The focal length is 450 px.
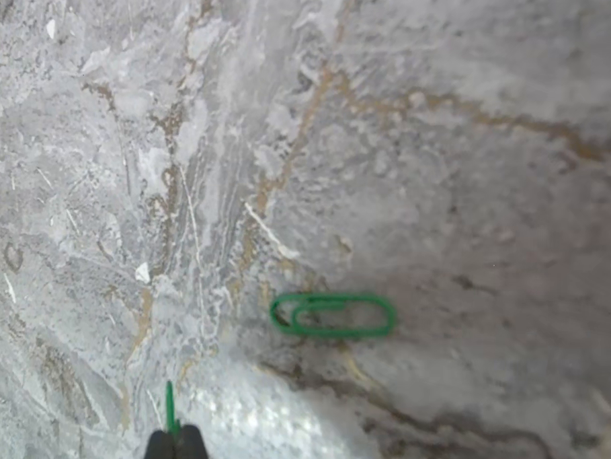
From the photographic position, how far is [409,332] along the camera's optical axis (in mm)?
99

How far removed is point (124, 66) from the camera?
0.123 m

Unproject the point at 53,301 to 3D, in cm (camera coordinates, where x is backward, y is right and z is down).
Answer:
(-15.2, -9.3, 2.6)

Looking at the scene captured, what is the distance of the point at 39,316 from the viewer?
0.514ft

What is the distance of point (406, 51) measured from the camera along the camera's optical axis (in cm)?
9.3

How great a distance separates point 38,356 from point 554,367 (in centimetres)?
16.1

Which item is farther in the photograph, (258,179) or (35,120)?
(35,120)

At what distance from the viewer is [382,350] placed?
10.2cm

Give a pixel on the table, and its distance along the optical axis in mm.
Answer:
(466, 78), 90 mm

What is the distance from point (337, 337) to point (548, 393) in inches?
1.40

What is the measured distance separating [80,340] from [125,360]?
23 mm

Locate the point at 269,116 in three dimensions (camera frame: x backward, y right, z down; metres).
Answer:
(-0.106, -0.009, -0.025)

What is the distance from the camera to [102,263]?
137 mm

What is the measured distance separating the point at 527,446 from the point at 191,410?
3.04 inches

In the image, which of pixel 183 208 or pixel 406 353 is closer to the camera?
pixel 406 353

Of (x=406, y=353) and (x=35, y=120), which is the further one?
(x=35, y=120)

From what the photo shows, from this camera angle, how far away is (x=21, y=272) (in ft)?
0.525

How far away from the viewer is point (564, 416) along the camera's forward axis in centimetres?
9.1
